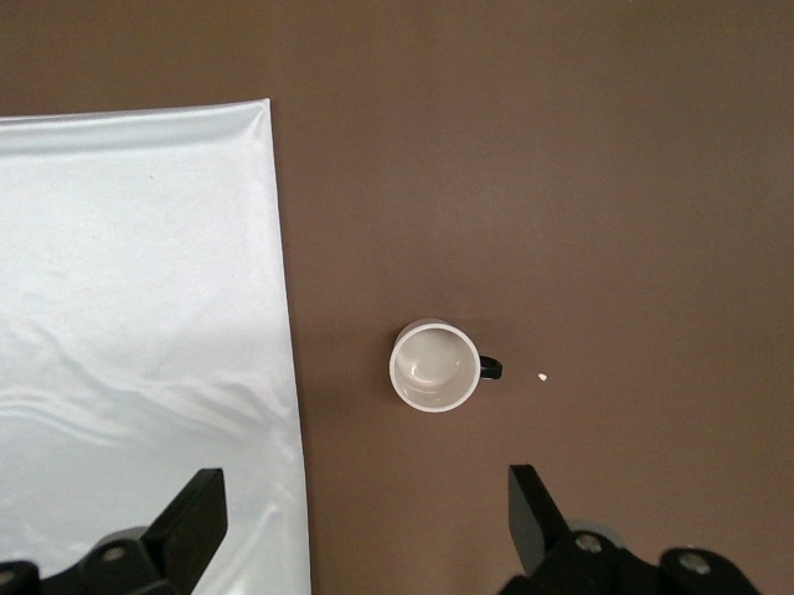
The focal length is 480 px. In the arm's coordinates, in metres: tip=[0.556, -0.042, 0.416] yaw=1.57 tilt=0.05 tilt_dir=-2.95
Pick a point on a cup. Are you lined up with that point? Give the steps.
Cup: at (437, 366)
Spot straight below the gripper: (391, 324)
Gap right in the picture ≈ 0.055 m
Gap up in the picture ≈ -0.053 m
Picture right, in the arm's axes = (cos(yaw), sin(yaw)) = (cos(1.57), sin(1.57)) = (0.001, 1.000)
Picture up, in the arm's axes = (-sin(yaw), cos(yaw)) = (-1.000, 0.001)
Move = gap right × picture right + gap up × picture up = 0.055 × (0.001, 1.000) + (-0.053) × (-1.000, 0.001) = (0.053, 0.055) m
Goal = tip + move = (0.556, -0.042) + (0.053, 0.055) = (0.609, 0.013) m
Distance to move = √(0.053² + 0.055²) = 0.076 m
Lined up (within 0.02 m)? 0.076 ≥ 0.02, so no
